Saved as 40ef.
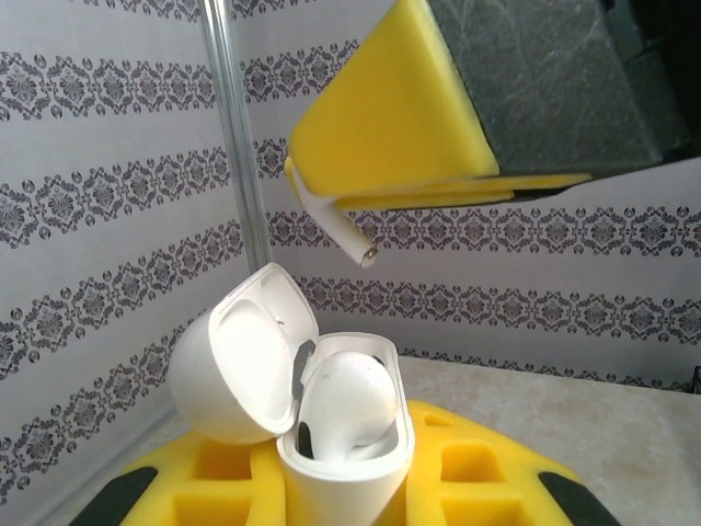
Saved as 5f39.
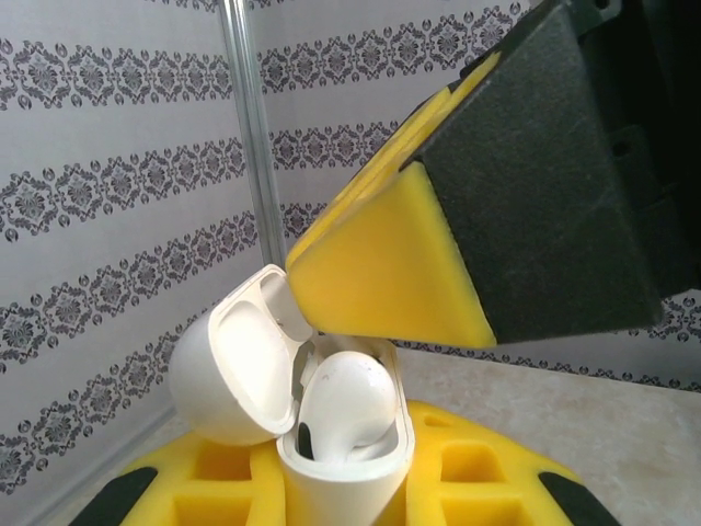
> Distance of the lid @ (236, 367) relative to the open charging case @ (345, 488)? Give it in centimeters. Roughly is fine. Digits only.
2
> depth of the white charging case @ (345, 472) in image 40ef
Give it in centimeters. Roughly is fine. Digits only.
6
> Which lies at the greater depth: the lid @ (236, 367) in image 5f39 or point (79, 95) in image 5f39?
point (79, 95) in image 5f39
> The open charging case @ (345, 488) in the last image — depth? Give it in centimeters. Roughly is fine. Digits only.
6
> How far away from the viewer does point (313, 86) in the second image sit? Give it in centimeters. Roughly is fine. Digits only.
72
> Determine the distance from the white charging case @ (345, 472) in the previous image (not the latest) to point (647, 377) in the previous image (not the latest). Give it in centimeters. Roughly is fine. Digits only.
76
